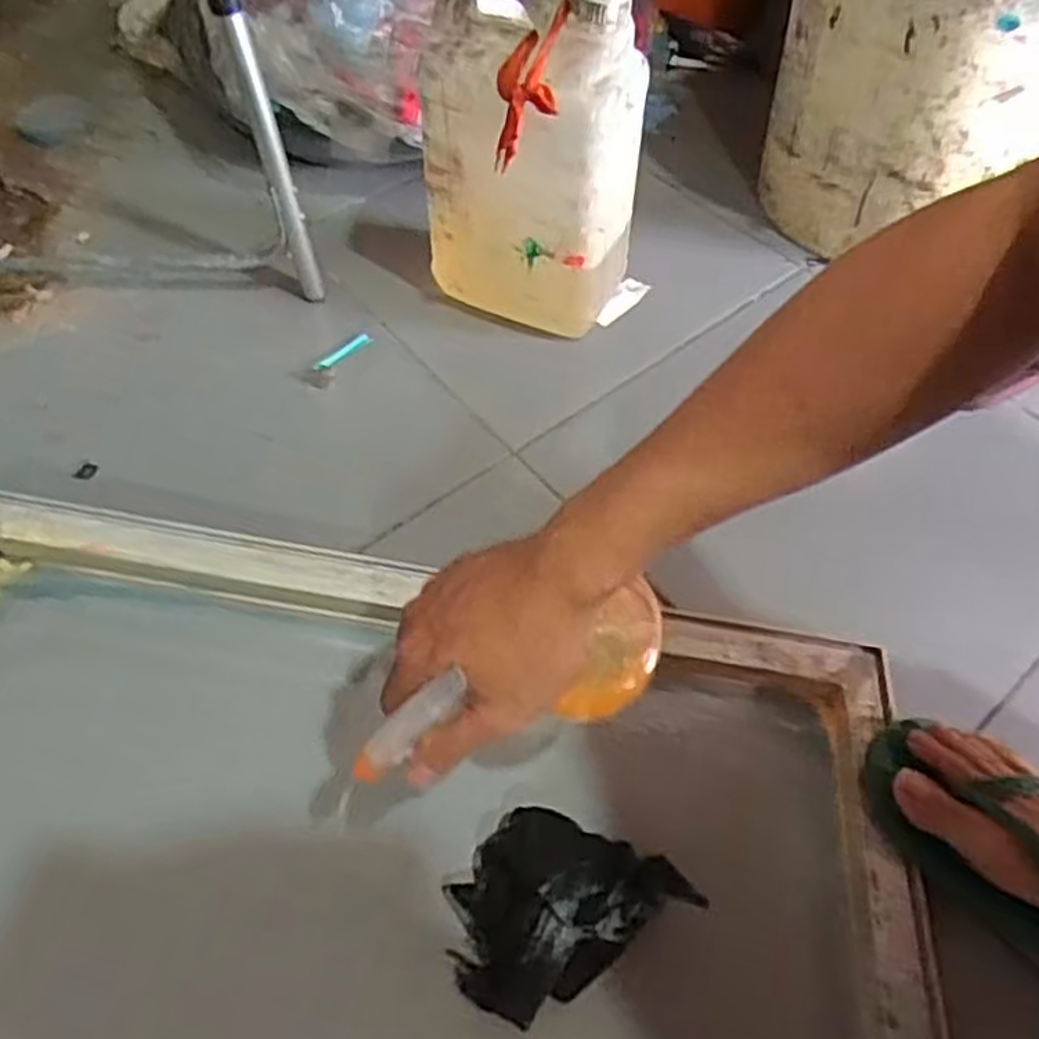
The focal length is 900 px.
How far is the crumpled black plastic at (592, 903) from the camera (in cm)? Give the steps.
Edge pixels: (463, 996), (665, 856)
Actual size ≈ 14.3 cm
Size in the image = √((665 − 463)² + (996 − 856)²) = 246 px
Distance from the camera = focal length × actual size / size in the image = 900 × 14.3 / 246 = 52.3 cm
